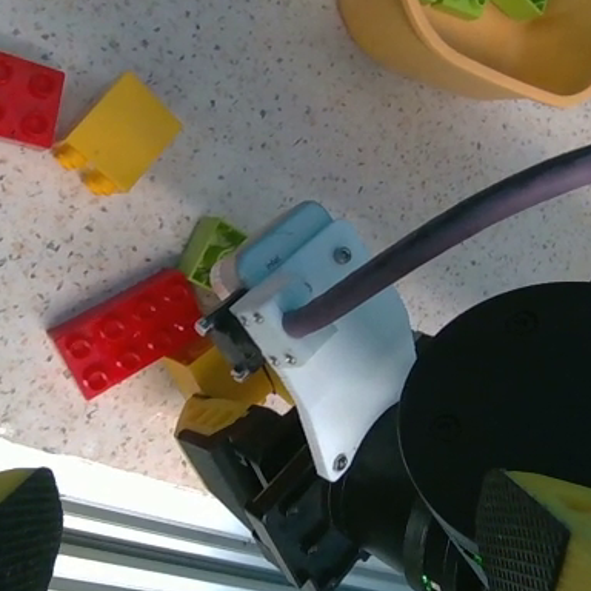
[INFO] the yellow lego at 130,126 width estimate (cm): 3.1
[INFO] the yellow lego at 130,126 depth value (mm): 240
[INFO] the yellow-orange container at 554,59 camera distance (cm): 35.2
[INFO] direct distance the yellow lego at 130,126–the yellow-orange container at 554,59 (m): 0.262
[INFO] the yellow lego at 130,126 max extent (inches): 1.8
